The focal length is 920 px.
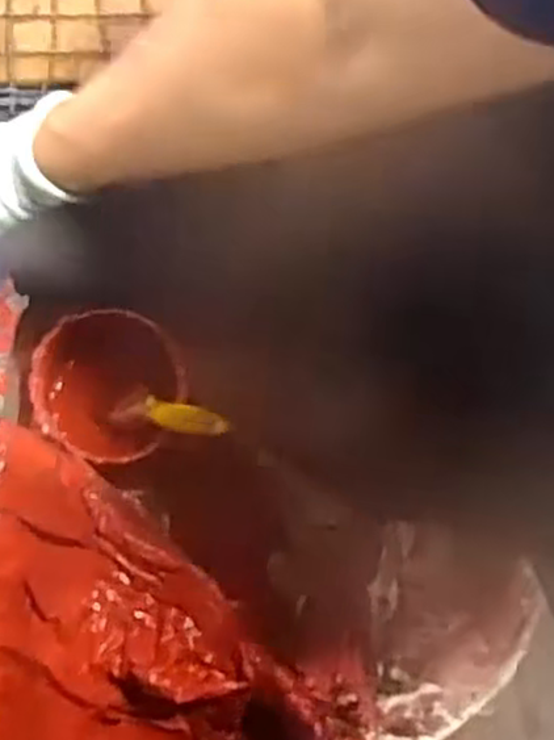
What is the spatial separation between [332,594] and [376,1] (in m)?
0.513

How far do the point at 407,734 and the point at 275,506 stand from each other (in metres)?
0.177

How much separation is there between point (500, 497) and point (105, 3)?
50.1cm

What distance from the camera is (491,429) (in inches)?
31.21

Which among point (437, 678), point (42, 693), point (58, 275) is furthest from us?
point (58, 275)

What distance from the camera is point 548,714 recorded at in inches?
28.56

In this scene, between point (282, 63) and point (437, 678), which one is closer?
point (282, 63)

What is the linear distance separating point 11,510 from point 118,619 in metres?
0.127

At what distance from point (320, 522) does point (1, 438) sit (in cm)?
32.2

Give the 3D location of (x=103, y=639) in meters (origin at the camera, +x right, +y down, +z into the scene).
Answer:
(-0.106, 0.159, 0.577)

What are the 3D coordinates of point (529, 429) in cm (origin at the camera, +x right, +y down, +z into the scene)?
(20.5, 4.5, 79.2)

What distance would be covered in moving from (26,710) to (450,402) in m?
0.418

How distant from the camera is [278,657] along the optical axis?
2.270 ft

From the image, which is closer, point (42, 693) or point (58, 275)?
point (42, 693)

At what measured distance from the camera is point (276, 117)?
1.204 feet

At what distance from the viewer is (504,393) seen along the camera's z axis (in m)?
0.803

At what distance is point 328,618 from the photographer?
0.715 m

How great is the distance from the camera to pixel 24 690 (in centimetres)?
54.9

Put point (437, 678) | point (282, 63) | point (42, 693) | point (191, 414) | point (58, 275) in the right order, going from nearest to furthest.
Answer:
point (282, 63), point (42, 693), point (191, 414), point (437, 678), point (58, 275)

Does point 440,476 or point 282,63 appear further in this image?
point 440,476

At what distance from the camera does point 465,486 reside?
0.777 meters

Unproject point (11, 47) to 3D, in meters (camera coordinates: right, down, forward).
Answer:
(-0.200, -0.242, 0.658)

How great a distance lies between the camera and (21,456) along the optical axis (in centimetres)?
50.0
